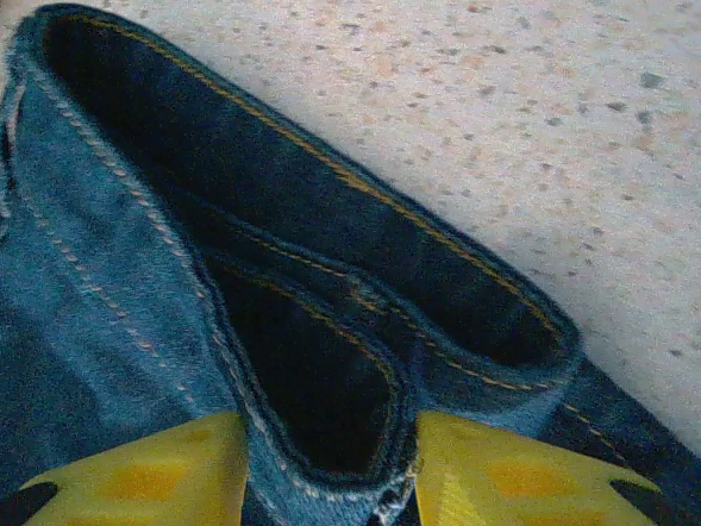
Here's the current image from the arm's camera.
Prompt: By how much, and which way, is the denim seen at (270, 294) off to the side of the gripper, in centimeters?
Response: 1.6 centimeters to the left.

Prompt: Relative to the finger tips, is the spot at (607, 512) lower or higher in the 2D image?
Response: Lower.

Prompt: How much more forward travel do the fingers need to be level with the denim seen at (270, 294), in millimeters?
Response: Approximately 48 millimeters.

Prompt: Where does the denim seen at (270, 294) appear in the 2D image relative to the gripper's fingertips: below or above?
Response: Above.

